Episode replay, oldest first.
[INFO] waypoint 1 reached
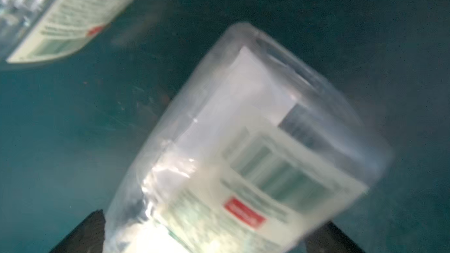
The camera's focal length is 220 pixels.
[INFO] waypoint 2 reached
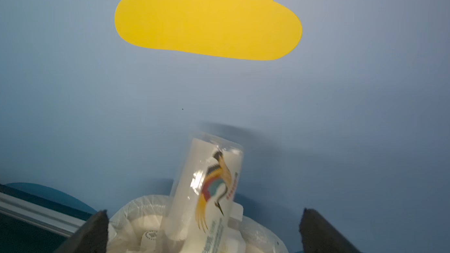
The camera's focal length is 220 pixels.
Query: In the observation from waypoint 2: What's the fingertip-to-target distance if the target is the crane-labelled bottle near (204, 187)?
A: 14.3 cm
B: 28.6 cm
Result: A
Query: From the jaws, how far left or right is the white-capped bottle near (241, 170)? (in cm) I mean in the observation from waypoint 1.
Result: right by 1.2 cm
